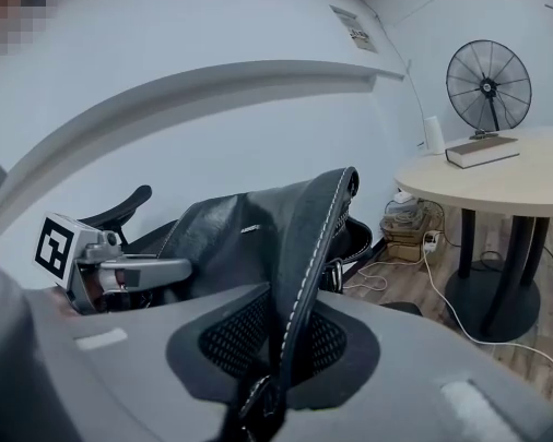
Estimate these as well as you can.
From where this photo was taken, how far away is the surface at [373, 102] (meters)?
1.104 meters
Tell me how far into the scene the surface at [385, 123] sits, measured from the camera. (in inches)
45.9 inches
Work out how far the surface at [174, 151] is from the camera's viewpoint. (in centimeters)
62.9 centimeters
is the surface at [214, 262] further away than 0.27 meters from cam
no
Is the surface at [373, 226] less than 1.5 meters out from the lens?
yes
